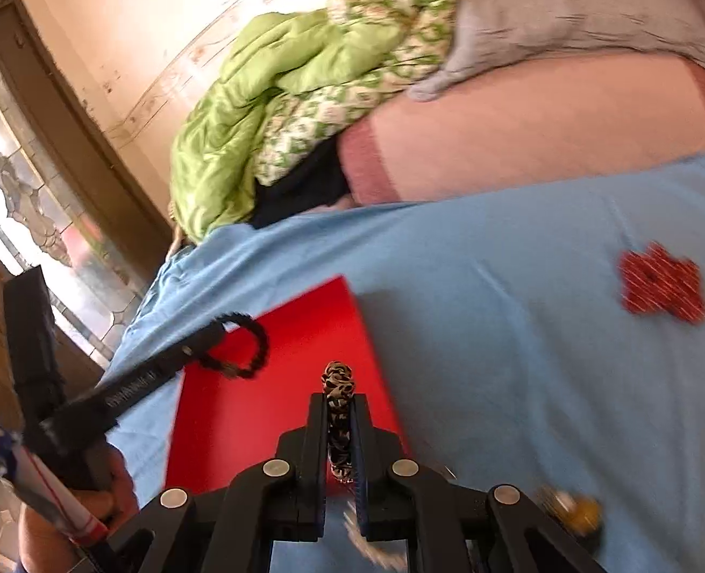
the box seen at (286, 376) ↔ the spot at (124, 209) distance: 109.4cm.
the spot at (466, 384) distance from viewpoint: 25.0cm.
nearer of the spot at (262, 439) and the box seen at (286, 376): The spot at (262, 439).
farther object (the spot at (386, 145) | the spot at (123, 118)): The spot at (123, 118).
